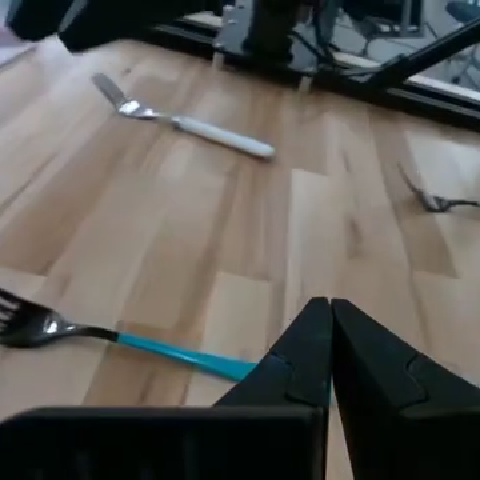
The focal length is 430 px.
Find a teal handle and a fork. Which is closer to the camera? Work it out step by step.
Teal handle: pixel (232, 368), depth ≈ 21.8 cm
Fork: pixel (128, 107), depth ≈ 38.8 cm
Compare the depths: 21.8 < 38.8
Closer: teal handle
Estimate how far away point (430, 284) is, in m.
0.31
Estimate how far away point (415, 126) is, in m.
0.53
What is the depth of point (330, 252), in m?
0.31
